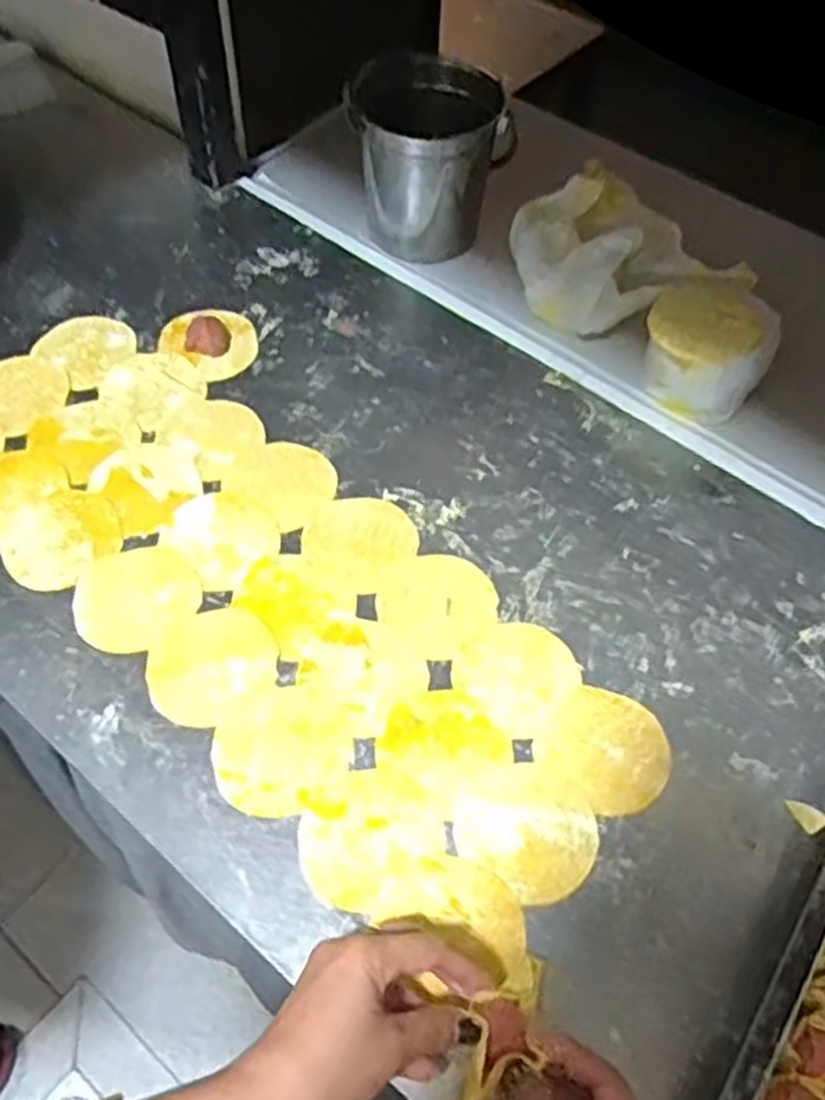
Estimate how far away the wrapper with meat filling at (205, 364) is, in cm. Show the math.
Edges: (157, 347), (258, 347)
Real span ≈ 8.6 cm
Span in the image = 258 − 157 = 101 px
Focal length ≈ 860 px
Depth = focal length × real span ÷ span in the image = 860 × 8.6 ÷ 101 = 73.2 cm
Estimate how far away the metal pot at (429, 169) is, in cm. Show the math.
Edges: (429, 54), (429, 264)
Real span ≈ 19.6 cm
Span in the image = 264 − 54 = 210 px
Depth = focal length × real span ÷ span in the image = 860 × 19.6 ÷ 210 = 80.3 cm
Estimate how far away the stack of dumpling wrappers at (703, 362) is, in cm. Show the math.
Edges: (710, 281), (710, 425)
Real span ≈ 11.8 cm
Span in the image = 425 − 281 = 144 px
Depth = focal length × real span ÷ span in the image = 860 × 11.8 ÷ 144 = 70.5 cm
